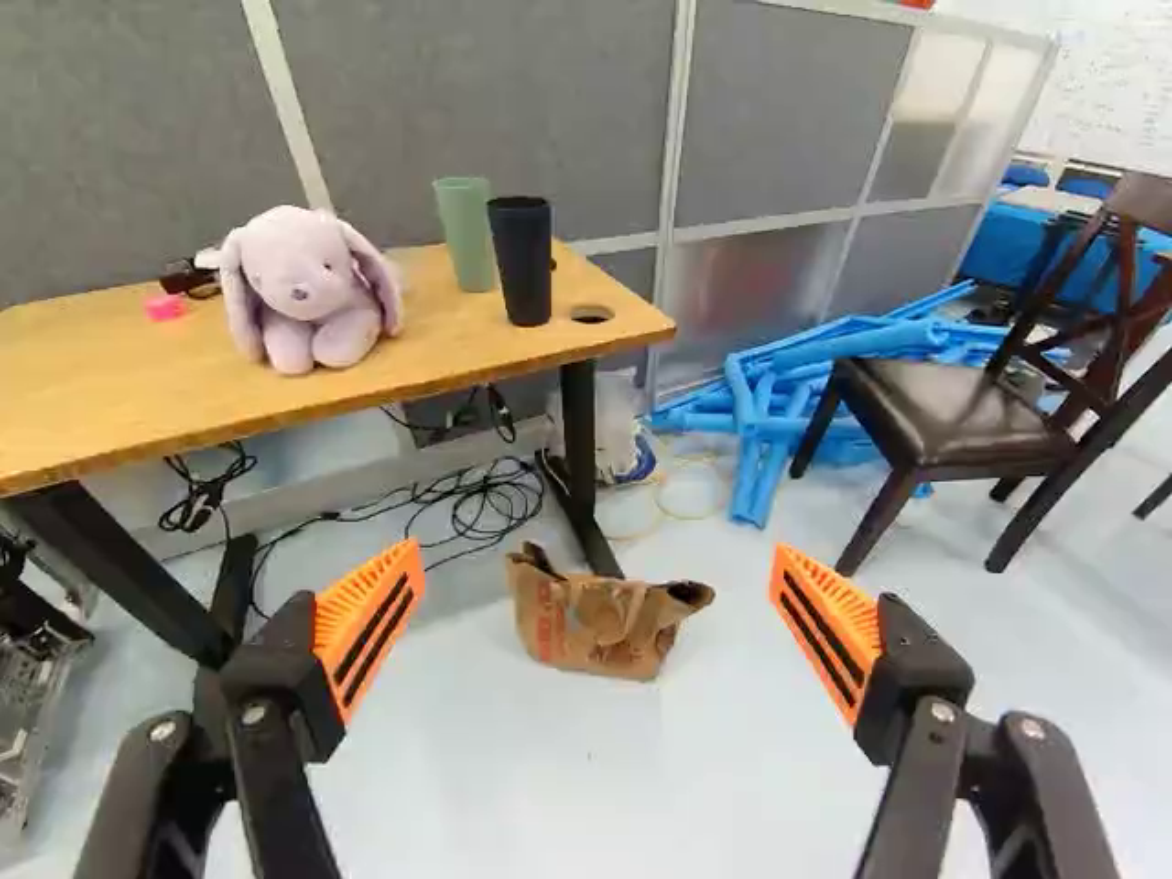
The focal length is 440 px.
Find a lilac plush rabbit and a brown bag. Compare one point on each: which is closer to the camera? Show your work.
Lilac plush rabbit: at (312, 292), depth ≈ 50.2 cm
Brown bag: at (579, 621), depth ≈ 87.1 cm
Compare the depths: 50.2 < 87.1
Answer: lilac plush rabbit
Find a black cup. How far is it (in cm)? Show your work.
Pixel: (519, 218)
Edge pixels: (497, 260), (550, 260)
Span in pixels = 550 - 497 = 53 px
Real span ≈ 7.4 cm
Depth = focal length * real span / span in pixels = 440 * 7.4 / 53 = 61.4 cm
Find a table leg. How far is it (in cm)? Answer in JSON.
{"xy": [572, 477], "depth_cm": 110.7}
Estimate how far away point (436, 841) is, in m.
0.749
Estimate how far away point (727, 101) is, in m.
1.174
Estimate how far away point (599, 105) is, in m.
1.043
